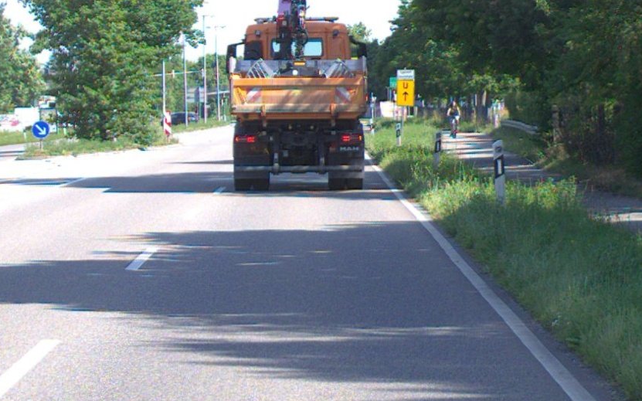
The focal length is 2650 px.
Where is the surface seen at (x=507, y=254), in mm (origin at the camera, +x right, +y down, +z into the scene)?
(1820, 520, 25715)

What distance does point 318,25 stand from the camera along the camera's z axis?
4897 cm

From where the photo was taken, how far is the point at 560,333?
17.6m

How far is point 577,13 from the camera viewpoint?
4476 cm

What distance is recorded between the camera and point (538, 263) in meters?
22.4

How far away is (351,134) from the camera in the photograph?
4921 centimetres

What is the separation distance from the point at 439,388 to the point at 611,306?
269cm

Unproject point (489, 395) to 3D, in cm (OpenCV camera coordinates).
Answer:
(89, 102, 1394)

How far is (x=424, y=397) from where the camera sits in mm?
13769

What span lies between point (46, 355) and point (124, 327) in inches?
83.8

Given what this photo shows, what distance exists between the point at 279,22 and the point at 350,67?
222 inches

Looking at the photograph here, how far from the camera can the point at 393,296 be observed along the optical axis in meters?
21.0

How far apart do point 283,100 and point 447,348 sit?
104ft

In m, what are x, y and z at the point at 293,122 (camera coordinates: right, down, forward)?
(-0.52, -1.45, 49.37)

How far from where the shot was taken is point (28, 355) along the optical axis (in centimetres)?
1595

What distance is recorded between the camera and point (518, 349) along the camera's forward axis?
16.5 metres
